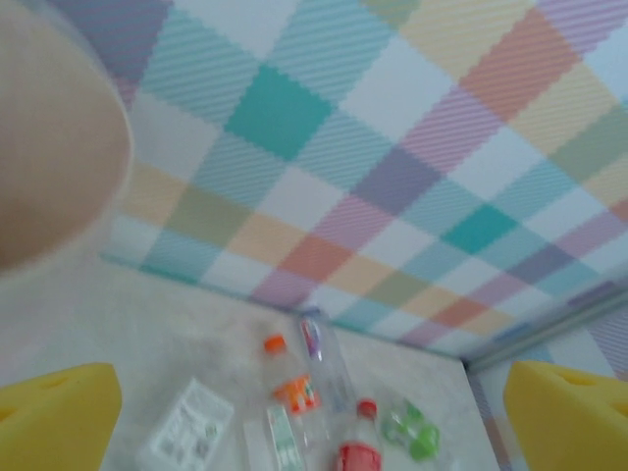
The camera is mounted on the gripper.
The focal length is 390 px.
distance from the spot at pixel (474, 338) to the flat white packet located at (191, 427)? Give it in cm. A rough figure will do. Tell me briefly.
Around 66 centimeters, point to point.
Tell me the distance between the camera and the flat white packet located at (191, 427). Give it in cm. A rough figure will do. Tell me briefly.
Roughly 41 centimeters from the viewpoint.
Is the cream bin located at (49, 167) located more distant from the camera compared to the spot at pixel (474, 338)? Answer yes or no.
no
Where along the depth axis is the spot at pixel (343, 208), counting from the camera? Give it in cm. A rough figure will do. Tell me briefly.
Depth: 51 centimeters.
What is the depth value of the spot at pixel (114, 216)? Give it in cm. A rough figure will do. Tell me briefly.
The camera is 23 centimeters from the spot at pixel (114, 216).
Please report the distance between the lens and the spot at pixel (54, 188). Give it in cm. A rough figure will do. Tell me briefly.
33 centimeters.
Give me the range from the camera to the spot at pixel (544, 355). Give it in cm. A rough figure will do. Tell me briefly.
Its depth is about 82 centimeters.
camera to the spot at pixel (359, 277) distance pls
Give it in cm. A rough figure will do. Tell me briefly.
63 centimeters, roughly.
